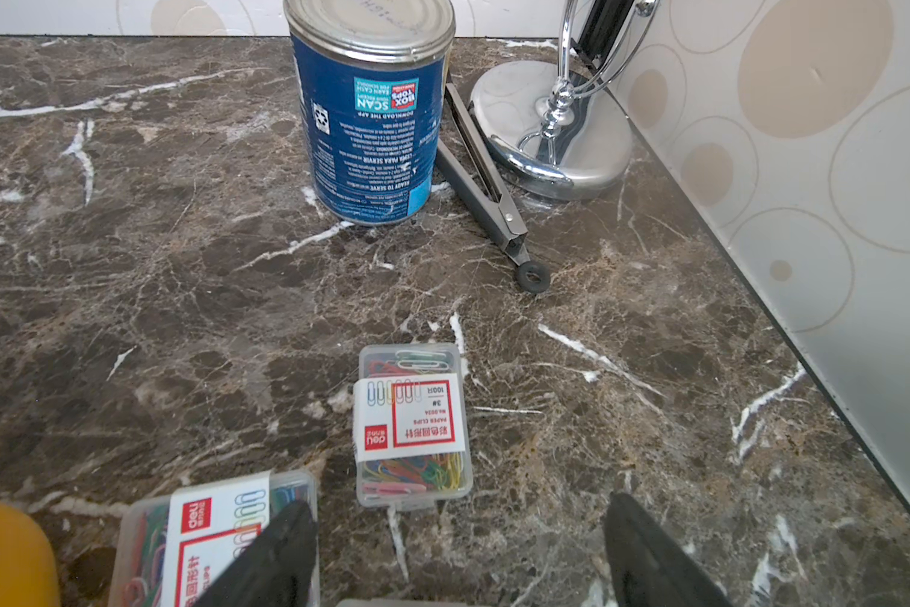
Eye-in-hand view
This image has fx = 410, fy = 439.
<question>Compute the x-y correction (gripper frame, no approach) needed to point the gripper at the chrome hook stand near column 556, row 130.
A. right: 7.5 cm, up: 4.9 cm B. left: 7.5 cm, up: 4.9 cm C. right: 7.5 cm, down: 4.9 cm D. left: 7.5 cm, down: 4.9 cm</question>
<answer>A. right: 7.5 cm, up: 4.9 cm</answer>
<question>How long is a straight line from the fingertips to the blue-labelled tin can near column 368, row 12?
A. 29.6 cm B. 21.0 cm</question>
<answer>B. 21.0 cm</answer>
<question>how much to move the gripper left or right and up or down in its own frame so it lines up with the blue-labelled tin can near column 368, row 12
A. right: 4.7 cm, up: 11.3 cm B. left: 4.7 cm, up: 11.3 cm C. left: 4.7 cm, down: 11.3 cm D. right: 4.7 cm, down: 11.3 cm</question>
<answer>B. left: 4.7 cm, up: 11.3 cm</answer>
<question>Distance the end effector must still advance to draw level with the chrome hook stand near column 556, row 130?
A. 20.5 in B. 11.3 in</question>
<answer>B. 11.3 in</answer>
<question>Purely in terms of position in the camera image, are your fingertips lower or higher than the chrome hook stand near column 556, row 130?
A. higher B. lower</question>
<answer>B. lower</answer>
